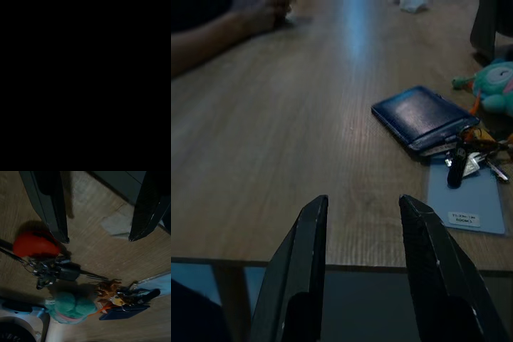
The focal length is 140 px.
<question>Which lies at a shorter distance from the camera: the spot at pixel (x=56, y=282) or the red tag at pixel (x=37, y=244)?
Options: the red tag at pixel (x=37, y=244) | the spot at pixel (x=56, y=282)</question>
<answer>the red tag at pixel (x=37, y=244)</answer>
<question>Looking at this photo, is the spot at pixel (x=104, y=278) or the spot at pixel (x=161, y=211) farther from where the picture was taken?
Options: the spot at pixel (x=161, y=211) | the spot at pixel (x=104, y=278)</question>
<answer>the spot at pixel (x=104, y=278)</answer>
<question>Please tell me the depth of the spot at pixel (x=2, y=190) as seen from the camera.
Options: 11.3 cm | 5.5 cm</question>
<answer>11.3 cm</answer>
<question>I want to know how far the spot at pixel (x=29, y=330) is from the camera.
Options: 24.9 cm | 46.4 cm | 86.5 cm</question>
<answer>24.9 cm</answer>
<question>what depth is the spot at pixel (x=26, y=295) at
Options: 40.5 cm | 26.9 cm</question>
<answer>26.9 cm</answer>
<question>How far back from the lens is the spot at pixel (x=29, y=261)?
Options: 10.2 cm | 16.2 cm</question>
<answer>16.2 cm</answer>
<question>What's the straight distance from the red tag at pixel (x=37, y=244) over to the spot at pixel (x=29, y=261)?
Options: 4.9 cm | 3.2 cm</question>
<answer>3.2 cm</answer>
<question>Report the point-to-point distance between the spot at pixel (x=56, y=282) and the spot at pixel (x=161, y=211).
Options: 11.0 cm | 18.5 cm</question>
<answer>18.5 cm</answer>
